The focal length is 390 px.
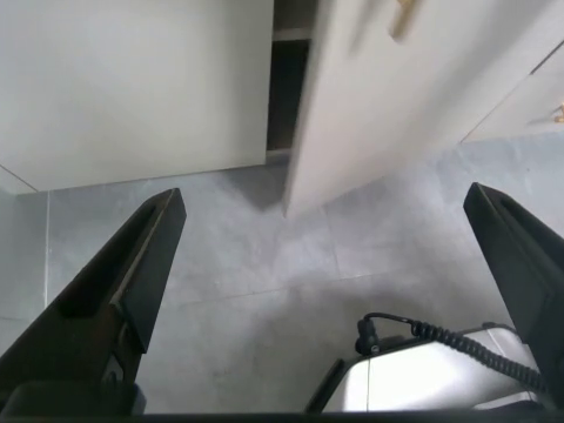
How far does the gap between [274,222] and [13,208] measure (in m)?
0.451

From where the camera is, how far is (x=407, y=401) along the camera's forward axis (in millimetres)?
490

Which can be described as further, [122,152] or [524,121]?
[524,121]

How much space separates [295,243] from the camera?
78.7cm

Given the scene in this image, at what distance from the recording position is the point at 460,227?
0.830 meters

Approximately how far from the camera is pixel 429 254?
80.7 cm

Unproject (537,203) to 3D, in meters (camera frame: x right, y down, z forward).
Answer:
(0.593, -0.018, 0.857)

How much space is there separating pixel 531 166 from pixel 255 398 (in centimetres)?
81.0

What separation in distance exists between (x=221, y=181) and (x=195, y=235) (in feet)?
0.407

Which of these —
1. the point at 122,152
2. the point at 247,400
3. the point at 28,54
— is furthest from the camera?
the point at 247,400

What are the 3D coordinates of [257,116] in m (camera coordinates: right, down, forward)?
(-0.036, -0.141, 0.573)

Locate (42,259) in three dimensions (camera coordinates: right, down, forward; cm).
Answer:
(-43.2, 8.6, 70.0)

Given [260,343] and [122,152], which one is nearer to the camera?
[122,152]

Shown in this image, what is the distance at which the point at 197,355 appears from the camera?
70.7cm

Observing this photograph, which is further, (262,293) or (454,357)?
(262,293)

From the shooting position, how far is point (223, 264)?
0.762 metres

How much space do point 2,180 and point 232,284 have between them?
413mm

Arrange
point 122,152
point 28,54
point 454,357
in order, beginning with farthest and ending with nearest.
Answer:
1. point 122,152
2. point 454,357
3. point 28,54

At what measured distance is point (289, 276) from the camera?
76.9cm

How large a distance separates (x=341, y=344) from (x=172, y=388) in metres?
0.321

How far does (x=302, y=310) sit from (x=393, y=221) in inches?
10.79

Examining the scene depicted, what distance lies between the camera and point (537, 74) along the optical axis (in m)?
0.581

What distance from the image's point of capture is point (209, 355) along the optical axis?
70.8cm
